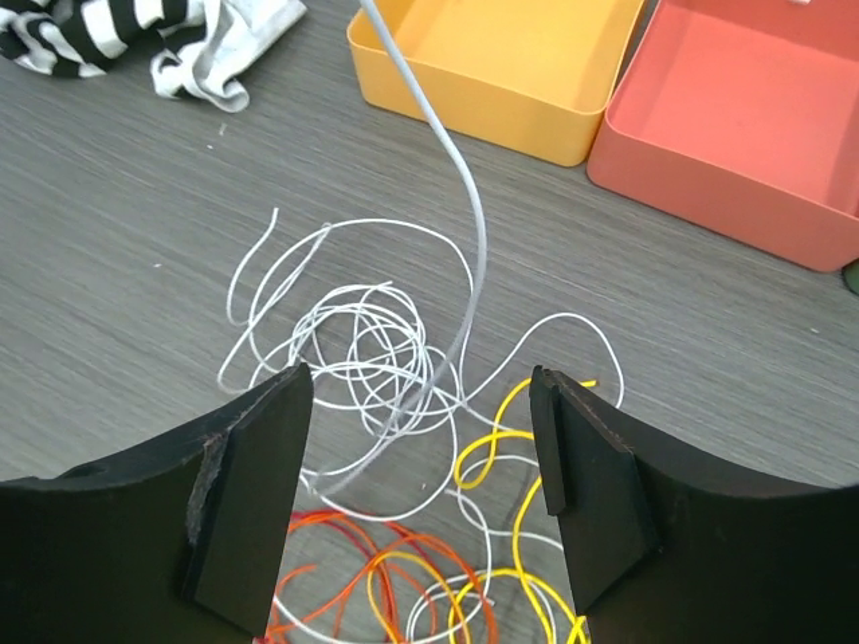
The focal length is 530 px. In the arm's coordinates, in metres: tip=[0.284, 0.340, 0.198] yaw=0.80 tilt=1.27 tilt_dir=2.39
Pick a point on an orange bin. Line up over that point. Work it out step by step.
Orange bin: at (729, 133)
Where the gripper would land: (445, 466)
Gap right in the image ≈ 0.210 m
Gap up in the image ≈ 0.236 m
Image right, in the arm's axes = (cos(yaw), sin(yaw)) = (cos(0.80), sin(0.80)) = (0.697, 0.717)
Image up, in the arm's axes = (-sin(yaw), cos(yaw)) = (-0.717, 0.697)
Move = gap right × image right + gap up × image up = 0.210 × (0.697, 0.717) + 0.236 × (-0.717, 0.697) = (-0.023, 0.315) m
Goal = tip + move = (0.284, 0.340) + (-0.023, 0.315) = (0.261, 0.655) m
Distance to move = √((-0.023)² + 0.315²) = 0.316 m
Lined up to begin with (within 0.02 m)? 0.316 ≥ 0.02, so no
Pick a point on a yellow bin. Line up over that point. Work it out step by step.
Yellow bin: at (517, 74)
Where the gripper would land: (445, 466)
Gap right in the image ≈ 0.058 m
Gap up in the image ≈ 0.293 m
Image right, in the arm's axes = (cos(yaw), sin(yaw)) = (cos(0.80), sin(0.80)) = (0.697, 0.717)
Image up, in the arm's axes = (-sin(yaw), cos(yaw)) = (-0.717, 0.697)
Move = gap right × image right + gap up × image up = 0.058 × (0.697, 0.717) + 0.293 × (-0.717, 0.697) = (-0.170, 0.246) m
Goal = tip + move = (0.284, 0.340) + (-0.170, 0.246) = (0.114, 0.586) m
Distance to move = √((-0.170)² + 0.246²) = 0.299 m
Lined up to begin with (within 0.02 m)? 0.299 ≥ 0.02, so no
